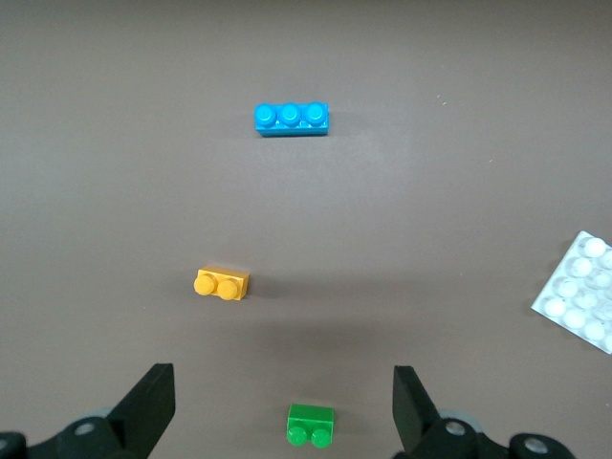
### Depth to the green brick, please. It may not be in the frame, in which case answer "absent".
~499mm

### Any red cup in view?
no

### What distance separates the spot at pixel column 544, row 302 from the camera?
~514mm

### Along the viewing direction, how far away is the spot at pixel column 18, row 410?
~556mm

